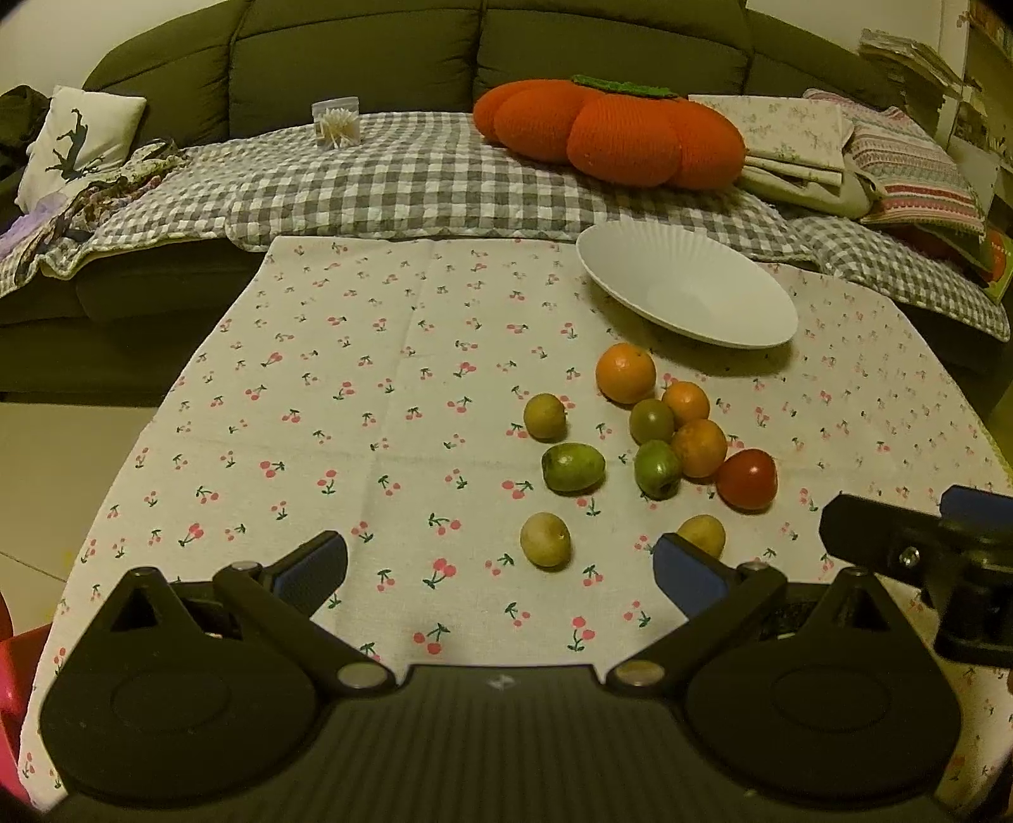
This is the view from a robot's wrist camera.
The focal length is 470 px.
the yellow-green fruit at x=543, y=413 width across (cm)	2.5
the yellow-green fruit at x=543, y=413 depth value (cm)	27.8
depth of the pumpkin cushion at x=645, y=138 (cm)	41.6
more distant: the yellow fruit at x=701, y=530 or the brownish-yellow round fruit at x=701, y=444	brownish-yellow round fruit
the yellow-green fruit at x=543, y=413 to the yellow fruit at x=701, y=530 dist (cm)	11.3
